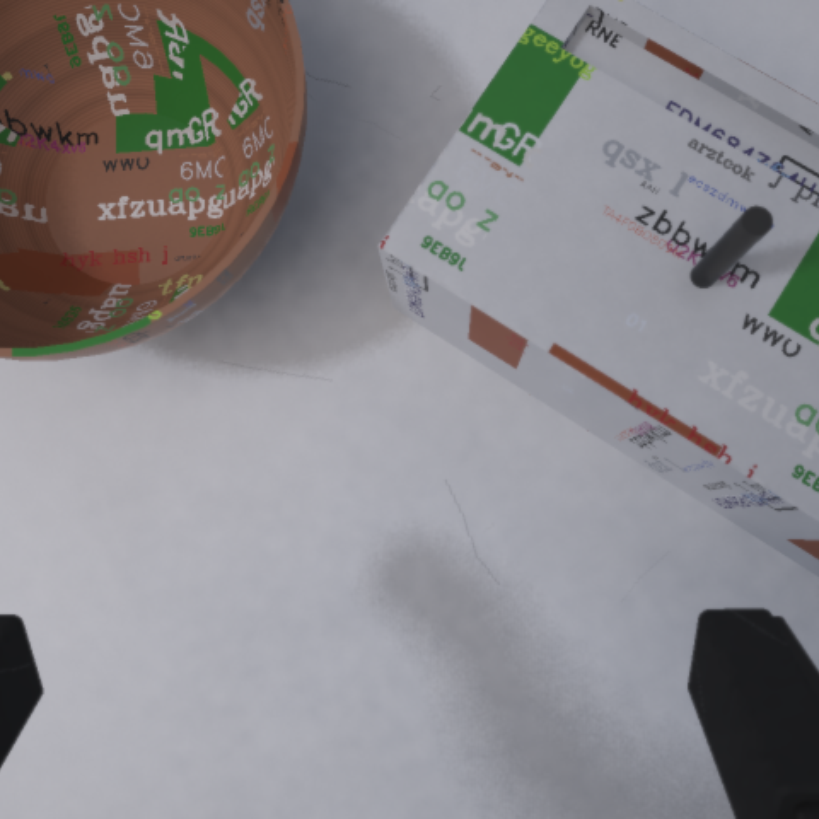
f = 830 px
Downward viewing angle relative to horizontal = 81 degrees
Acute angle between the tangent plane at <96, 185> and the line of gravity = 90 degrees
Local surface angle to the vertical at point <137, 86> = 44 degrees
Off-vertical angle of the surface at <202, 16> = 31 degrees
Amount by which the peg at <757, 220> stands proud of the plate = 2.4 centimeters
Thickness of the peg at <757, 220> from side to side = 0.4 centimeters
